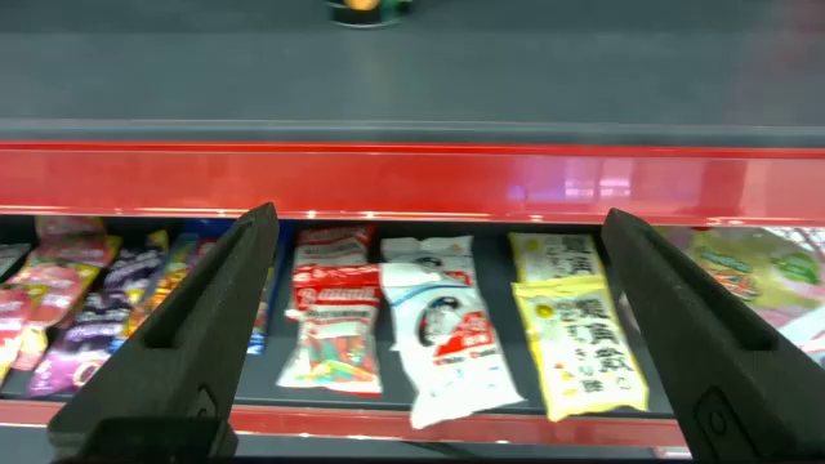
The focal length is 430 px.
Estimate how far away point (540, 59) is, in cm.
22.7
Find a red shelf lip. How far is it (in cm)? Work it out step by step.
Location: (683, 186)
Endpoints: (411, 219), (413, 143)
Size in the image = sqrt((413 - 411)**2 + (219 - 143)**2) = 76 px
Real size ~ 3.5 cm
Distance from the camera = focal length * real size / size in the image = 430 * 3.5 / 76 = 19.8 cm
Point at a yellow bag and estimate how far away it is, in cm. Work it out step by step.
Location: (591, 378)
Endpoints: (564, 279), (600, 411)
Size in the image = sqrt((600 - 564)**2 + (411 - 279)**2) = 137 px
Real size ~ 15.3 cm
Distance from the camera = focal length * real size / size in the image = 430 * 15.3 / 137 = 48.0 cm
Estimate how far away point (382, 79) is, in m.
0.221
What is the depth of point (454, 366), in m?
0.430
